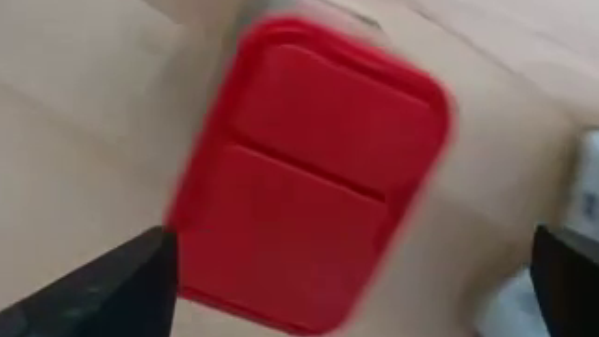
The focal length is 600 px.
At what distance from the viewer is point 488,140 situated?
8.35 inches

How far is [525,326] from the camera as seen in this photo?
188mm

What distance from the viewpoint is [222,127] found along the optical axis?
0.128 meters

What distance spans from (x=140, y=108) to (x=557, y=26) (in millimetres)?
142

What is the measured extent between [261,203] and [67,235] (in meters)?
0.115

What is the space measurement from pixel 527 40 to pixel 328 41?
4.16 inches

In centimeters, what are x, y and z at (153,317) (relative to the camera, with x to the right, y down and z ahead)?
(-2.1, 2.2, 9.0)

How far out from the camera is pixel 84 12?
191mm

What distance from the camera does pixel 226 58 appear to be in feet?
0.650

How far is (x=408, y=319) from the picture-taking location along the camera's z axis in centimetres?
23.9

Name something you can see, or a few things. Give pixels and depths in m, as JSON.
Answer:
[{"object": "red-lidded spice packet", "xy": [309, 174], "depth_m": 0.132}]

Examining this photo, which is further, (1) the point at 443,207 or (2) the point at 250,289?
(1) the point at 443,207

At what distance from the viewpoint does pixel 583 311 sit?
0.095 metres

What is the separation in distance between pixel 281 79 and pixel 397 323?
0.481 feet

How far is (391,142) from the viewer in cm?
13.0

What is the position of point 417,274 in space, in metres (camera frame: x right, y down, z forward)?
(0.045, 0.040, 0.231)

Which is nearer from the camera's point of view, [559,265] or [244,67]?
[559,265]

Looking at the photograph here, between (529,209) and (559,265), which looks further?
(529,209)
